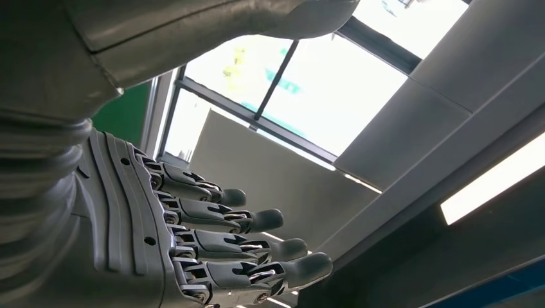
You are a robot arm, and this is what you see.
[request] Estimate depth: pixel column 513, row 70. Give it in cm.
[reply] 238.9 cm
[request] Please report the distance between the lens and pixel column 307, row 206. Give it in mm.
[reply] 3522 mm
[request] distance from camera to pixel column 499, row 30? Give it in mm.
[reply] 2257 mm
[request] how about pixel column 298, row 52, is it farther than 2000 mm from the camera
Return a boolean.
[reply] true
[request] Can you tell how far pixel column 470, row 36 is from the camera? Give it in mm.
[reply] 2310 mm
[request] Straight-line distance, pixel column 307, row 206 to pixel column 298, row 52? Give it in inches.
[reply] 73.2 in
